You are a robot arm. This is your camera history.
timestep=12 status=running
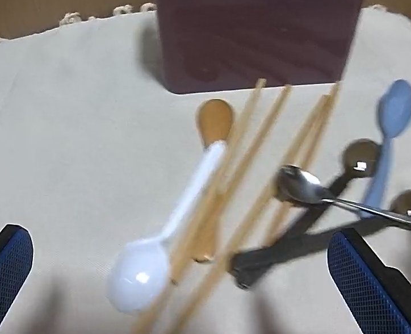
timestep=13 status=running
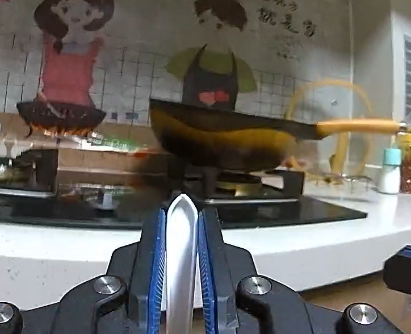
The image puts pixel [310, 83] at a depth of 105.8 cm.
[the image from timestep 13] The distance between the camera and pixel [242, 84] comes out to 96.7 cm.
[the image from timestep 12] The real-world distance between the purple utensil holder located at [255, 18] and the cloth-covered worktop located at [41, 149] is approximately 20.0 cm.
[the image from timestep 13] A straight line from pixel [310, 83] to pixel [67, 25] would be 74.3 cm long.
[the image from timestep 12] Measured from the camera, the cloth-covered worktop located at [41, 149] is 25.4 cm away.
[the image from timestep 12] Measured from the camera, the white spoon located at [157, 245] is 19.3 cm away.
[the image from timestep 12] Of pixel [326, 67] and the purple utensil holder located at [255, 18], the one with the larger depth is pixel [326, 67].
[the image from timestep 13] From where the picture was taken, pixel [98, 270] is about 26.9 cm away.
